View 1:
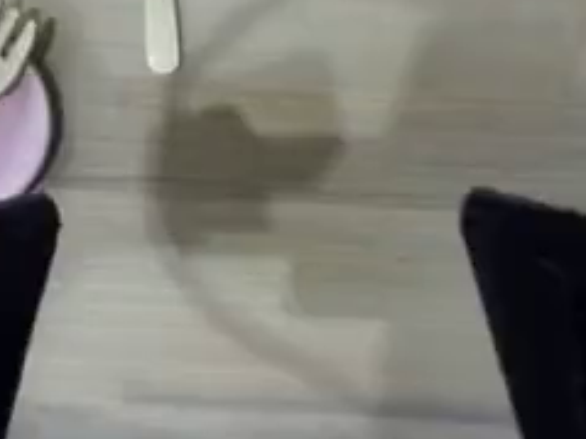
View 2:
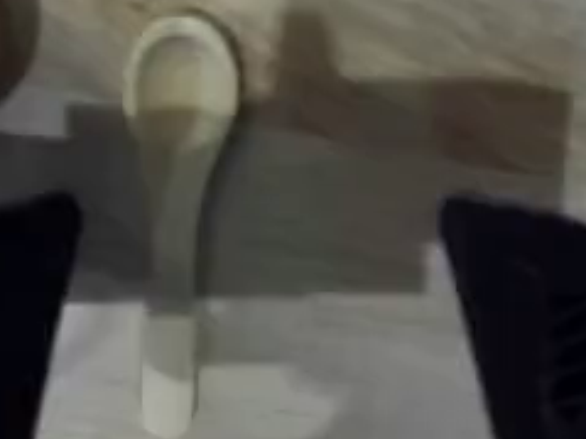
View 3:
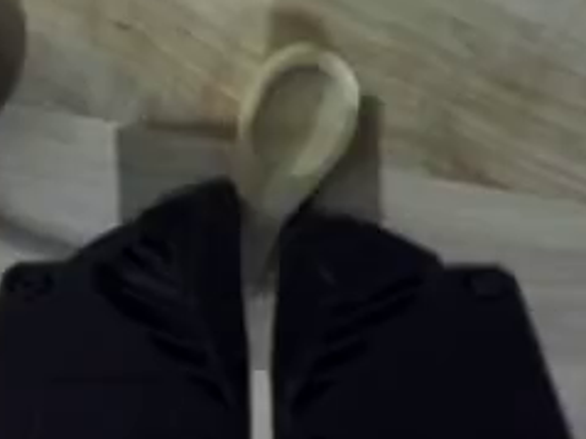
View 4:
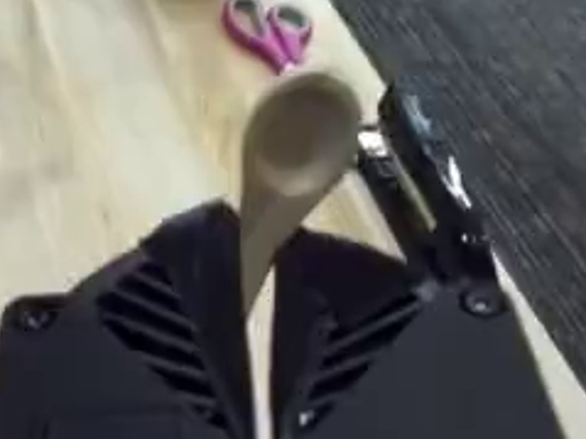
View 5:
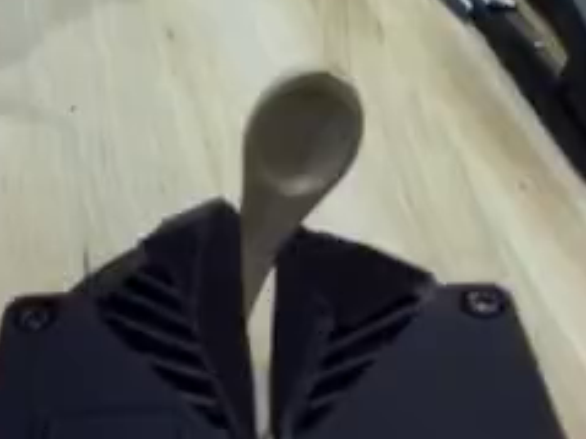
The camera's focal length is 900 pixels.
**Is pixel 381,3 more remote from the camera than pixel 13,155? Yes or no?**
yes

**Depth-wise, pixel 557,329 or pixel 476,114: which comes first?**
pixel 557,329

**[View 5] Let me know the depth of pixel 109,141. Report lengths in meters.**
about 0.385m

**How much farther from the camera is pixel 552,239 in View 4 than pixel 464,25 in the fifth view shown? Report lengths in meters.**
1.588m

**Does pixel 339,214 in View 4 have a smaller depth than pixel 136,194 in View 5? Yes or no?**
no

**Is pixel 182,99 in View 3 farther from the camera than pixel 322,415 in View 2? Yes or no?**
no

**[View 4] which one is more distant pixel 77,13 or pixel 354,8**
pixel 354,8

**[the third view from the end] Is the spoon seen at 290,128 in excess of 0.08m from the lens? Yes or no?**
yes

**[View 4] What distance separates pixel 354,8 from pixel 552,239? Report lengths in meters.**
about 0.928m

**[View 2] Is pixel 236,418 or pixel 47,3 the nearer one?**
pixel 47,3

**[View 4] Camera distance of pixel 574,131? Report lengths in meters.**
about 2.478m

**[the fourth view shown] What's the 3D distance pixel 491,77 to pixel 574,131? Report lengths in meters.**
about 0.273m

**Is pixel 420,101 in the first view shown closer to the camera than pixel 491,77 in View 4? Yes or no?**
yes

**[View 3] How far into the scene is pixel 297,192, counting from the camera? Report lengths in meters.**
about 0.211m

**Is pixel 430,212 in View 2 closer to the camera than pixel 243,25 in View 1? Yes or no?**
yes

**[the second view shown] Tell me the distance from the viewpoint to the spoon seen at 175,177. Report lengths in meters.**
about 0.203m

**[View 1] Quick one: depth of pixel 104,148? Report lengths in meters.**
about 0.361m

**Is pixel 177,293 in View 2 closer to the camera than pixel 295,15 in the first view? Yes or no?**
yes

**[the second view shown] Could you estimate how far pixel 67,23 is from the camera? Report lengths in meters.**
about 0.187m

